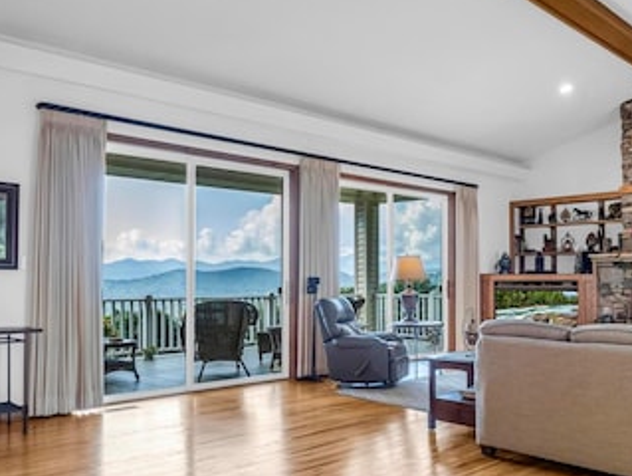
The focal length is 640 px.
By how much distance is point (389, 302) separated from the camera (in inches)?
340

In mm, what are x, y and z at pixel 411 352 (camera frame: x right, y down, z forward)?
(1351, 1611, 8827)

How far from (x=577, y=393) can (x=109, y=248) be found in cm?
443

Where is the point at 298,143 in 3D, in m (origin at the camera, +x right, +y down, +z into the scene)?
(-0.17, -1.02, 7.28)

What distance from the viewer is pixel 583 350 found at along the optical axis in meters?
3.35

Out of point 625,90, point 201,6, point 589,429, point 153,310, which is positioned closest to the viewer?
point 589,429

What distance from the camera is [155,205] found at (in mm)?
6491

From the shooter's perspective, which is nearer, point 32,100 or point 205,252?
point 32,100

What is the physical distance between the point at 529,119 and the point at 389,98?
242 cm

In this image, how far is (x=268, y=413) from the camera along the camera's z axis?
5346 mm

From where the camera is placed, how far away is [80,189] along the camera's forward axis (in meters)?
5.67

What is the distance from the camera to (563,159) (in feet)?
31.6

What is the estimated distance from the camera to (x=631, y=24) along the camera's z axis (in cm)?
583

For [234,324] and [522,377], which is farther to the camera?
[234,324]

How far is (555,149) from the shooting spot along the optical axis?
31.9 ft

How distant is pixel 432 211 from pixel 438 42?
3.39m

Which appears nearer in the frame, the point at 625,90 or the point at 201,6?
the point at 201,6

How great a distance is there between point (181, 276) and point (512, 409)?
12.7 feet

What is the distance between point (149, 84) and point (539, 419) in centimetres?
438

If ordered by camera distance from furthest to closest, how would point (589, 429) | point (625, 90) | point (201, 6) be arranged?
point (625, 90), point (201, 6), point (589, 429)

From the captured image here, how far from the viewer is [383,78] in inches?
268

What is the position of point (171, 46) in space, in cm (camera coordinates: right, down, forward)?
(-119, -159, 572)

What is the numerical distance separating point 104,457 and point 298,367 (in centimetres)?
319
